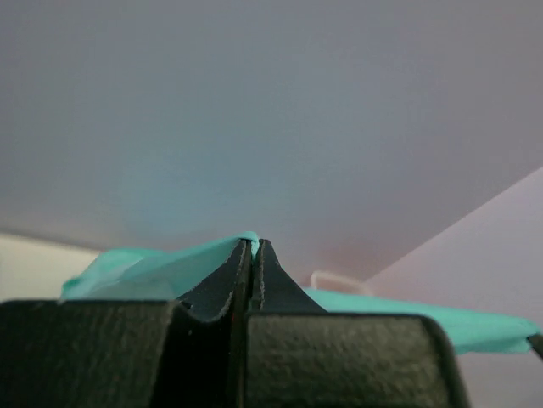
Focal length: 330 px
1. Give the depth of the spot at pixel 120,162 relative to the camera.
0.525 m
2. Please give distance of the spot at pixel 428,172 from the spot at pixel 327,332.
0.735 m
3. Measure the spot at pixel 120,162 to the spot at pixel 109,239, straight line.
0.218 m
4. distance camera the spot at pixel 90,112
0.449 m
5. what is distance between the spot at pixel 90,112 and the spot at pixel 69,112
0.027 m
6. how far away is the spot at pixel 69,112 from the camera in this shot
0.444 m
